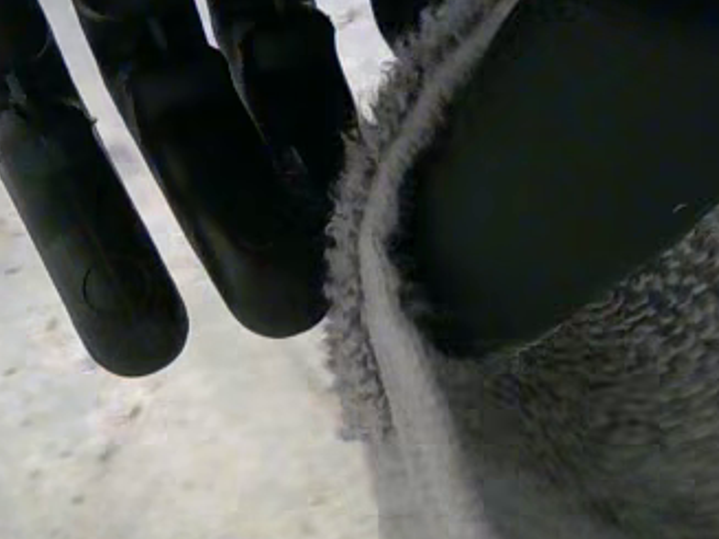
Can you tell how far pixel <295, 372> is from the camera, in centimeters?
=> 69.1
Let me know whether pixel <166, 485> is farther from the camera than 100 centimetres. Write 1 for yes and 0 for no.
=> 0
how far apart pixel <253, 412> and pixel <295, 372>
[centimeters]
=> 4.7
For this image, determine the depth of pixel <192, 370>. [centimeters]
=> 70.0
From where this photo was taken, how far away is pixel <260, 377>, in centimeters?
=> 69.0
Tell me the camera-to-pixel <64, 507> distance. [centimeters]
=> 63.8
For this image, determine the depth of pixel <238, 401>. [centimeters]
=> 67.9
